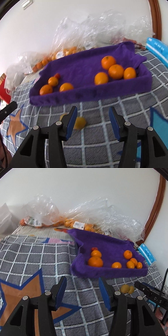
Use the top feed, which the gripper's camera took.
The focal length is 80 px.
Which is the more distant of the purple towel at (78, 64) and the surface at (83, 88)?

purple towel at (78, 64)

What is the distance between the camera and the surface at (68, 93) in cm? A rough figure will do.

17

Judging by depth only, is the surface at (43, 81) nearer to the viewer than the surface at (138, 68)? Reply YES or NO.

NO.

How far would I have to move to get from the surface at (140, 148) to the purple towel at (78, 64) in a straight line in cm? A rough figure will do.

31

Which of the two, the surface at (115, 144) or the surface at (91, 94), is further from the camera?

surface at (91, 94)

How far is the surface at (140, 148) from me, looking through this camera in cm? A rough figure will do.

7

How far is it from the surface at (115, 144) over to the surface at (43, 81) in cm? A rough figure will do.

27

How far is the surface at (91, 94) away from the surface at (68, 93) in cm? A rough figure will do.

5

